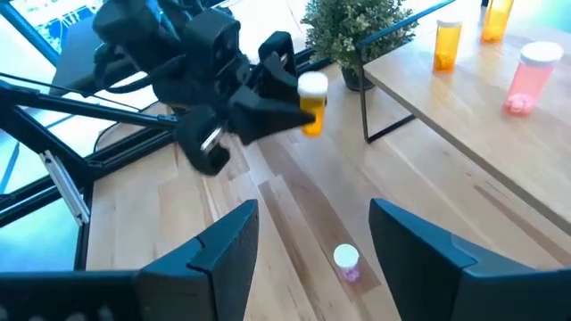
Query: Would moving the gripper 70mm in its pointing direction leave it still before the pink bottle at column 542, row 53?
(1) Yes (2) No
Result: 1
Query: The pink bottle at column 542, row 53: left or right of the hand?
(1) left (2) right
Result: 2
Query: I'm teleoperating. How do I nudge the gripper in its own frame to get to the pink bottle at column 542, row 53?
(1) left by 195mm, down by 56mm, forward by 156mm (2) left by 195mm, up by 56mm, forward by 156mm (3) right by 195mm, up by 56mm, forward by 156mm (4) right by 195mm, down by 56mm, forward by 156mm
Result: 3
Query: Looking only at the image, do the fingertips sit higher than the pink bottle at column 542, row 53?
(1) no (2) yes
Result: 1
